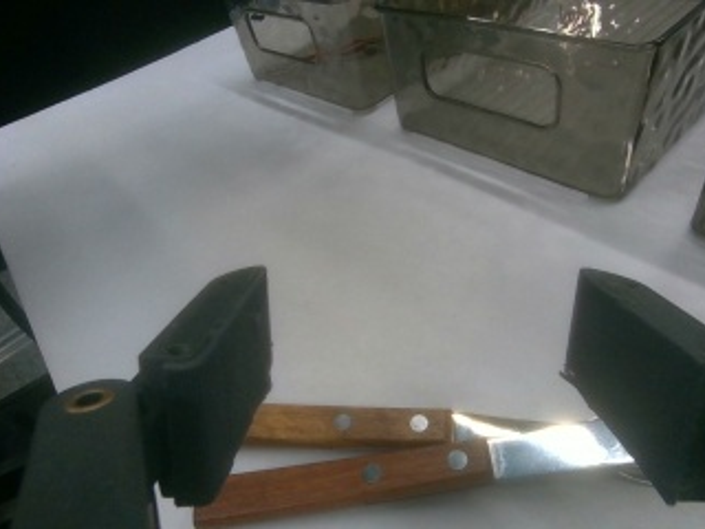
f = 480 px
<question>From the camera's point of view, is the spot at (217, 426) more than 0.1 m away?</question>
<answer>no</answer>
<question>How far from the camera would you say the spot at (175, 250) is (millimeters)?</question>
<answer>Somewhere near 277 mm.</answer>
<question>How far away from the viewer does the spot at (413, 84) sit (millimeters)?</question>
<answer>Around 277 mm.</answer>
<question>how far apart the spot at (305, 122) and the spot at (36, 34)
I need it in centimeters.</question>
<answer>About 96.2 cm.</answer>
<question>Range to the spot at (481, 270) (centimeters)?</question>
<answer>About 21.5 cm.</answer>
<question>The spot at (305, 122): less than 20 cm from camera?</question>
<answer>no</answer>
